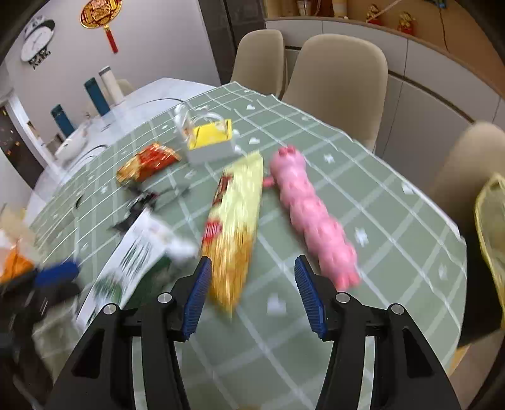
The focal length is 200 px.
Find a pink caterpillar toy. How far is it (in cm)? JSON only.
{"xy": [323, 232], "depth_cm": 14.5}
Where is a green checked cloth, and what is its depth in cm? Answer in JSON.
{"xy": [264, 358], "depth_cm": 11.7}
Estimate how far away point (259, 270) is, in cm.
15.9
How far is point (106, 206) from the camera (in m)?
0.242
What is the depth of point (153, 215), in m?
0.212
